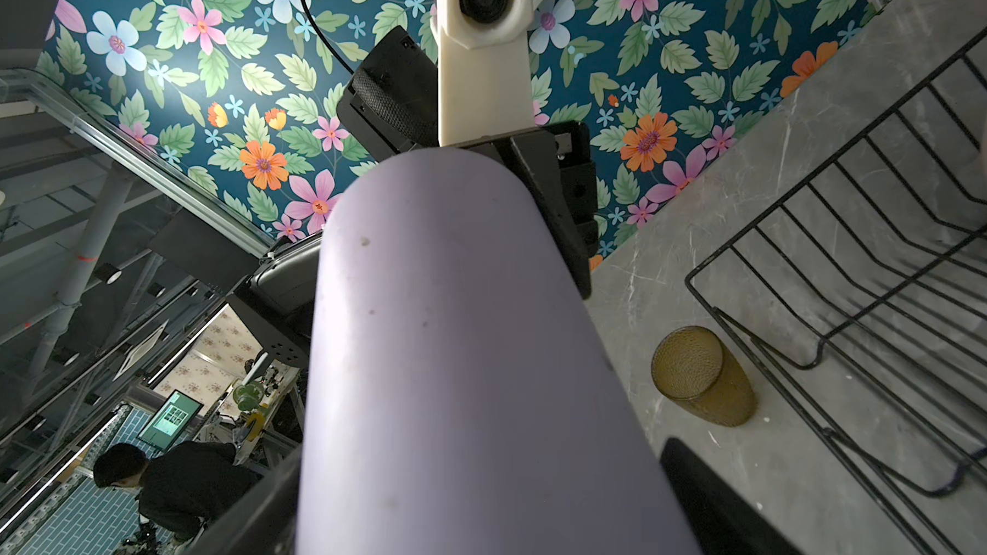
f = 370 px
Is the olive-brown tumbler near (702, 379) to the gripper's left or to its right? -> Easy: right.
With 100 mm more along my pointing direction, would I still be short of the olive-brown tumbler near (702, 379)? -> Yes.
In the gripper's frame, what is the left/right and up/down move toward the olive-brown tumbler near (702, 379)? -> The gripper should go 197 mm to the right and 160 mm down.
